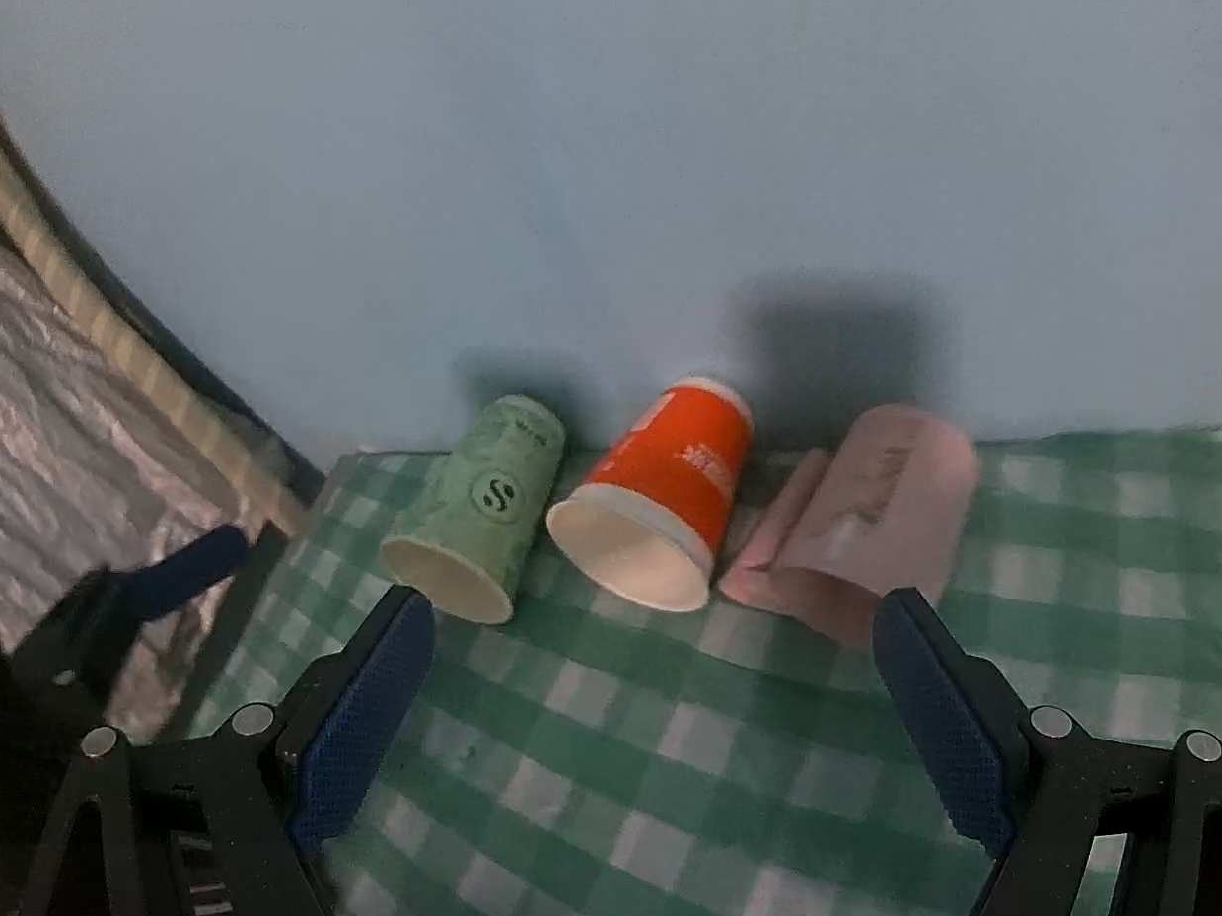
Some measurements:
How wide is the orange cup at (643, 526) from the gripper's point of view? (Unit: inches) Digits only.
2.6
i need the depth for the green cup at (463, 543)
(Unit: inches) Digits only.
12.0
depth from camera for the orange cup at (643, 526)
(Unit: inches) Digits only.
10.0
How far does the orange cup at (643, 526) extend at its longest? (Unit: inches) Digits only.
4.5
